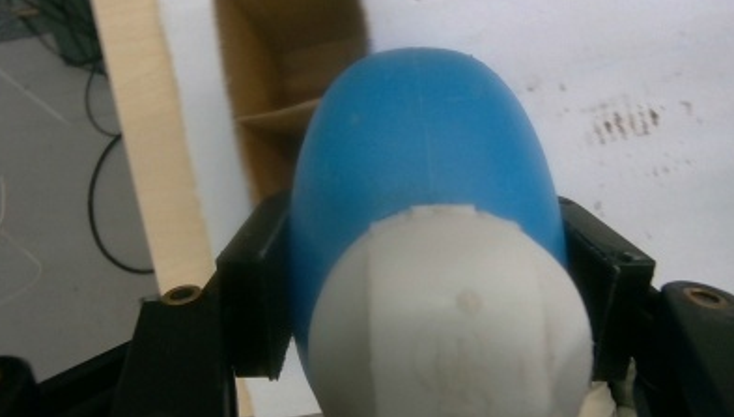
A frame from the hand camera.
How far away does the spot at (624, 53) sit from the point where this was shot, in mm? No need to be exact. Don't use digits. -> Three hundred ninety-six millimetres
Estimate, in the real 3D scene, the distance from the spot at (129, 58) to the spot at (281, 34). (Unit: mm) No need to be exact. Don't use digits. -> Two hundred ten millimetres
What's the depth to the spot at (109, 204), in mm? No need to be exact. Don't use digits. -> One thousand one hundred eighty-five millimetres
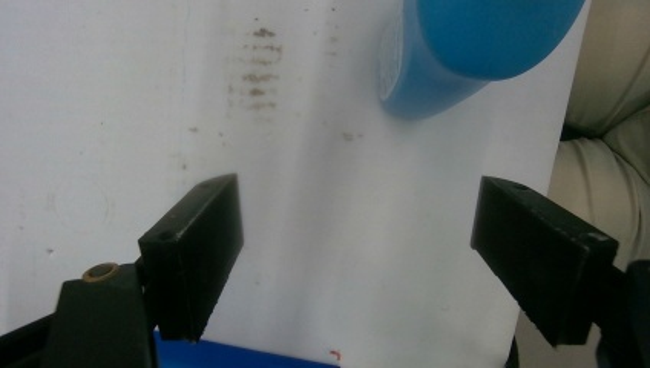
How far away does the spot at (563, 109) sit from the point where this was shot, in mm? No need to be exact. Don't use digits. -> Two hundred fifty-four millimetres
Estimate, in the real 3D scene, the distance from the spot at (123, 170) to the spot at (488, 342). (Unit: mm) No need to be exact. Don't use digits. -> Three hundred forty-three millimetres
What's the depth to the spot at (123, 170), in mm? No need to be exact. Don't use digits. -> Two hundred eighty millimetres
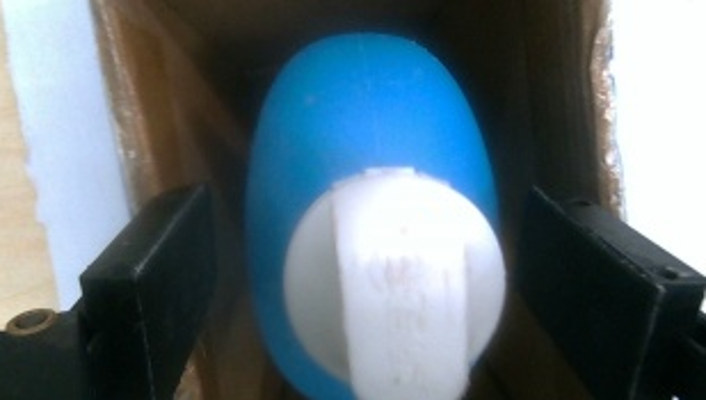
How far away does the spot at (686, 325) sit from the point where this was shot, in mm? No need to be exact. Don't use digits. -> Sixty-nine millimetres
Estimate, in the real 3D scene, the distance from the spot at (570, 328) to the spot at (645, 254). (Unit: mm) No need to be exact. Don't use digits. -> Nineteen millimetres
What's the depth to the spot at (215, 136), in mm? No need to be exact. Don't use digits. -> One hundred fifty-seven millimetres
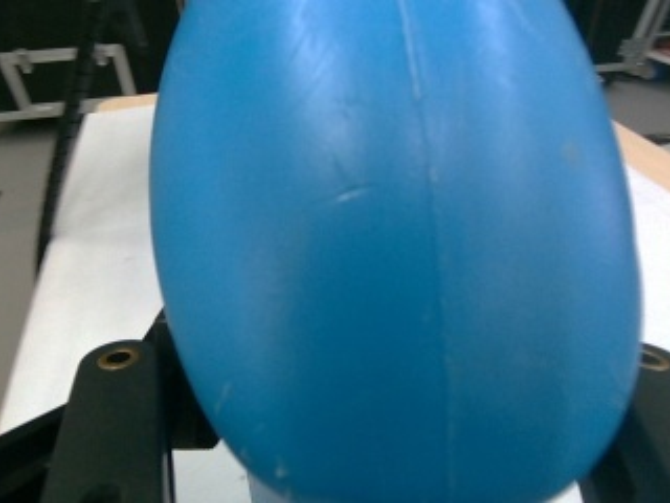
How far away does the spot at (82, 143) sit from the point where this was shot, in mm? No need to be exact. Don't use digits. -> Four hundred fifty-four millimetres
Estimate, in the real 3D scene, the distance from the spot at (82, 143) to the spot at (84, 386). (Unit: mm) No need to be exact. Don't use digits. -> Four hundred sixty-two millimetres
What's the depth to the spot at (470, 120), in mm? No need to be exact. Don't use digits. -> Fifty-six millimetres
